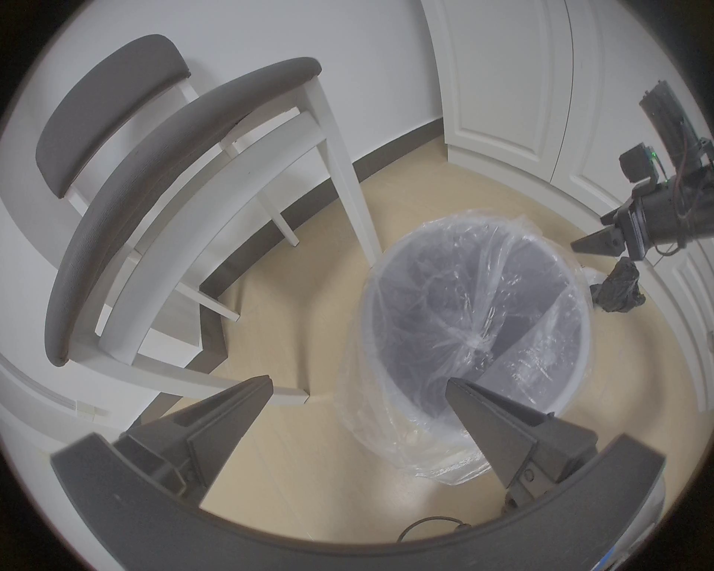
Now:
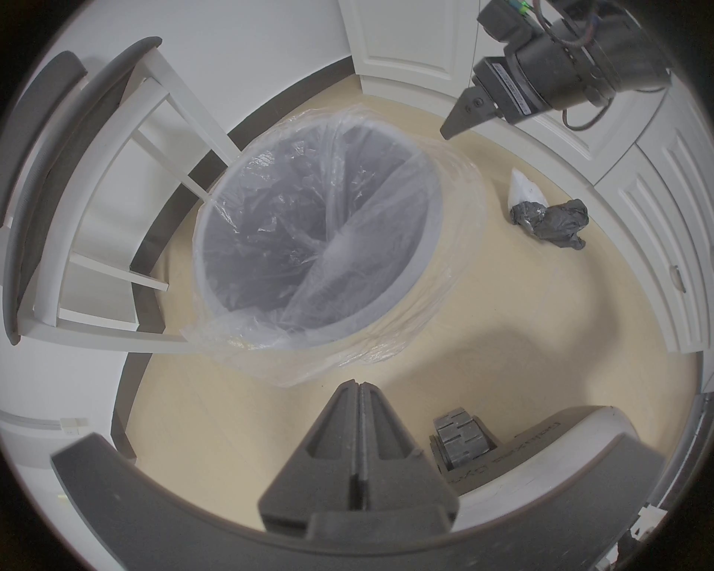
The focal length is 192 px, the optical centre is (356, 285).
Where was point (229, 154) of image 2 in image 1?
[361, 218]
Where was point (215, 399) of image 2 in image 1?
[274, 447]
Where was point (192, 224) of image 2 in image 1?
[274, 261]
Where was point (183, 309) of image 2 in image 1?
[253, 345]
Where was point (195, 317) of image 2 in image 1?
[267, 357]
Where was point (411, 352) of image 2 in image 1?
hidden
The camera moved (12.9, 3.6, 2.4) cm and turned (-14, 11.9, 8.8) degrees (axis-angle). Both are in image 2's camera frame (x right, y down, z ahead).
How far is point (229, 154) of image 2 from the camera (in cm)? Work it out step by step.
Match in image 1: (361, 218)
Lens distortion: too large to triangulate
Depth by eye ≈ 23.4 cm
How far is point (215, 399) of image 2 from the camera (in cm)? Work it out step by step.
Match in image 1: (274, 447)
Lens distortion: too large to triangulate
Depth by eye ≈ 35.2 cm
